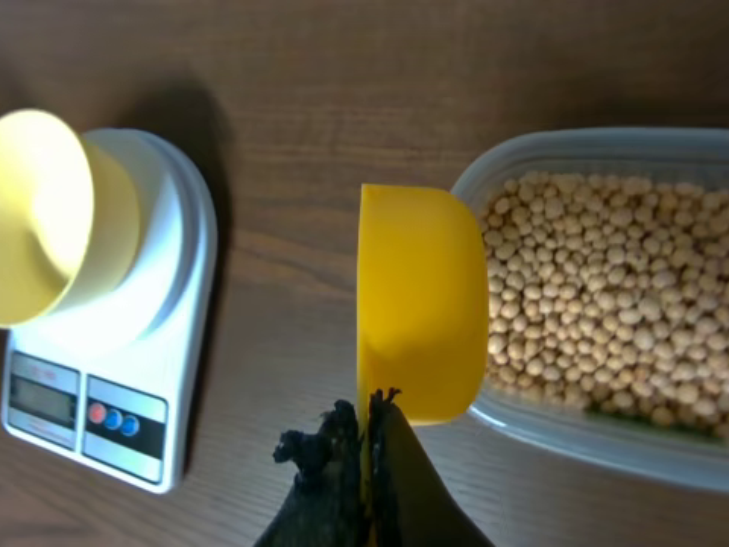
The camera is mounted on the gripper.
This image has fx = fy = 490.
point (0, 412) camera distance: 365 mm
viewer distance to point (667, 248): 190 mm
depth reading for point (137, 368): 300 mm
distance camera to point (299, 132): 303 mm
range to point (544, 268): 207 mm
